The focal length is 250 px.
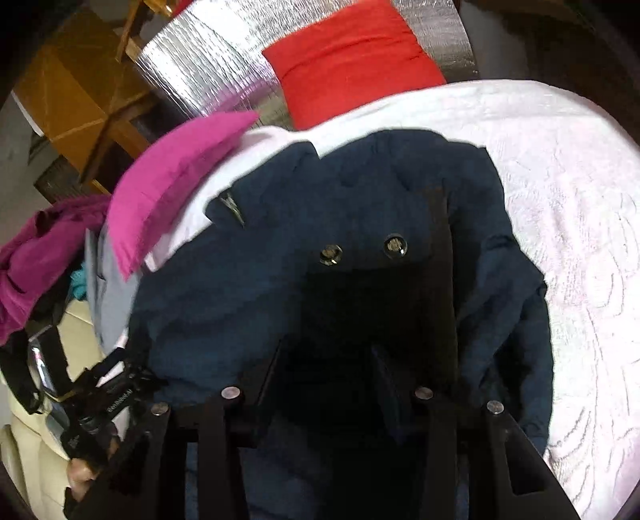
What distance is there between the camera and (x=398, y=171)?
174 mm

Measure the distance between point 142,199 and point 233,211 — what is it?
0.765 ft

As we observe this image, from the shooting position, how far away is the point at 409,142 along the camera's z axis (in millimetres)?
193

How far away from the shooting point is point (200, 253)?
11.41 inches

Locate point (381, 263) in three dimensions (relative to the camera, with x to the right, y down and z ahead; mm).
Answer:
(31, -9, 131)

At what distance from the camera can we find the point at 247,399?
0.076m

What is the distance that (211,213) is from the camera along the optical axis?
308mm

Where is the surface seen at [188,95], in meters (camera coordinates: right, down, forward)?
(-0.479, -0.657, 0.588)

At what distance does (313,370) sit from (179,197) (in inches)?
17.05

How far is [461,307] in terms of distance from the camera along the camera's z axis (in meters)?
0.100

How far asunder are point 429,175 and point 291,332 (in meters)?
0.137

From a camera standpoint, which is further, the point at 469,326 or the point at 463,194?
the point at 463,194

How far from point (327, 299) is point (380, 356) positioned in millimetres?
48

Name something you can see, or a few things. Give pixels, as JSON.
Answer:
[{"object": "jacket", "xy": [240, 300]}]

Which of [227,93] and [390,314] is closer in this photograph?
[390,314]

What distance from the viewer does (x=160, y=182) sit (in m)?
0.343

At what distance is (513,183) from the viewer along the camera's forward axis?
0.160 m

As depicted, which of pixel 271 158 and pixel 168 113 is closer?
pixel 271 158
